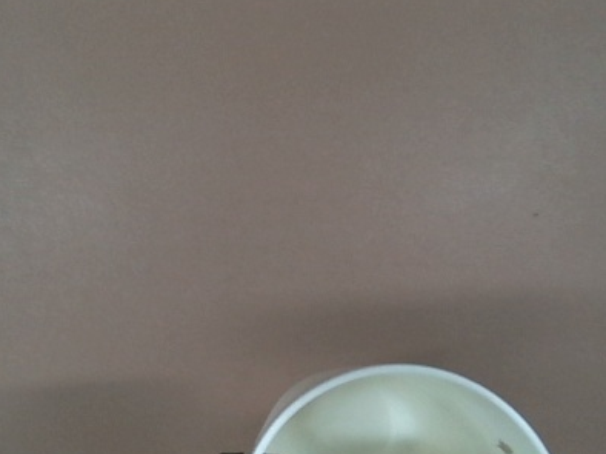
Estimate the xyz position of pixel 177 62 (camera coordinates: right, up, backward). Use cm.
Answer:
(-6.8, 8.8, -33.0)

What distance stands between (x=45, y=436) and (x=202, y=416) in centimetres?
8.4

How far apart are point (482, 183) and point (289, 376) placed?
0.157 metres

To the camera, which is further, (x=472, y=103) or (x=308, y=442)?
(x=472, y=103)

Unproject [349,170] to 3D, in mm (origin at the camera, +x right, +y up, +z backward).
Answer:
(26, 31, -342)

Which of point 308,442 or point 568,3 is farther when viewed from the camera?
point 568,3

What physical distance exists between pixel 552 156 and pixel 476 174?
0.050 m

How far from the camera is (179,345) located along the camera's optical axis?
320mm

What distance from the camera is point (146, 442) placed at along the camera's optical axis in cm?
31.4

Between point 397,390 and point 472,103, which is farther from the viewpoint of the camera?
point 472,103

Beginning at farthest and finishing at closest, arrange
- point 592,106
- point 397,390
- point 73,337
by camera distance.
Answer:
point 592,106, point 73,337, point 397,390

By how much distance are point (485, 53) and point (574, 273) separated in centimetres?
14.0

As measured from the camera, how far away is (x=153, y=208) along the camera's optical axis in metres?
0.323

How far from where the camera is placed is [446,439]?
186 millimetres

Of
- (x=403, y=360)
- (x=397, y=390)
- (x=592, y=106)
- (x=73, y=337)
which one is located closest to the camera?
(x=397, y=390)

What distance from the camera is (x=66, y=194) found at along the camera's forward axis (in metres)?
0.316

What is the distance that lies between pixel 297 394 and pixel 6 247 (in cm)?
21.8

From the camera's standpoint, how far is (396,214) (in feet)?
1.131

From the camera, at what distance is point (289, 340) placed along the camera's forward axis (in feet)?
1.084

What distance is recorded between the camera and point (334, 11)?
1.134 feet

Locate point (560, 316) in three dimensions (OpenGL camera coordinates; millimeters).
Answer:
(154, -54, -357)

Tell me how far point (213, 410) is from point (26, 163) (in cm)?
16.5

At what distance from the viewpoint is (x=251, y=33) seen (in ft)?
1.107
